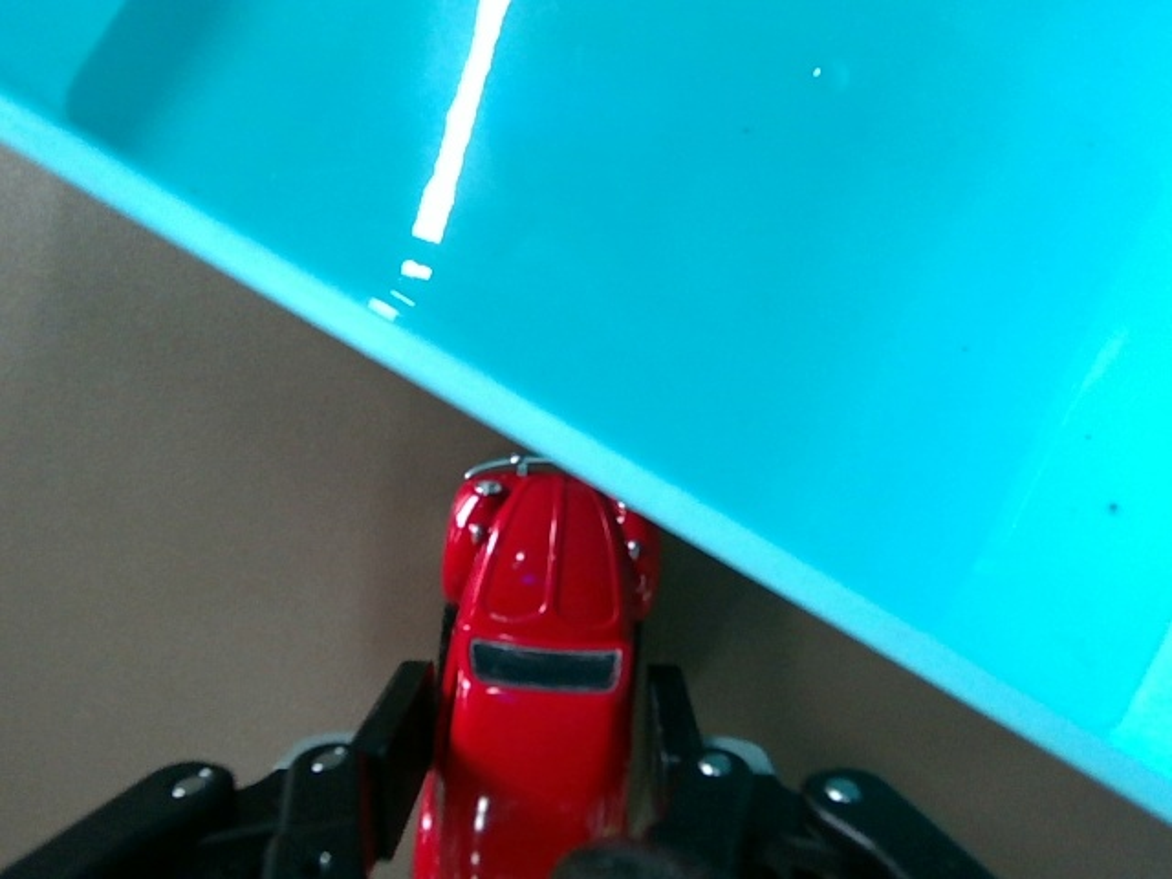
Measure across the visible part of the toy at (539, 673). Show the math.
Actual size ≈ 3.6 cm
Endpoints: (442, 664), (634, 683)
Apparent size = √((634 − 442)² + (683 − 664)²) = 193 px
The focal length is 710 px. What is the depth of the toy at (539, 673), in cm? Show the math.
Depth = focal length × actual size / apparent size = 710 × 3.6 / 193 = 13.2 cm
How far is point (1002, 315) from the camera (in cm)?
17.4
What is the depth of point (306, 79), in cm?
16.0
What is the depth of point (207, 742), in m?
0.155
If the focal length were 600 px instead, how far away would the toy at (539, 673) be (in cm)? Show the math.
Depth = focal length × actual size / apparent size = 600 × 3.6 / 193 = 11.2 cm
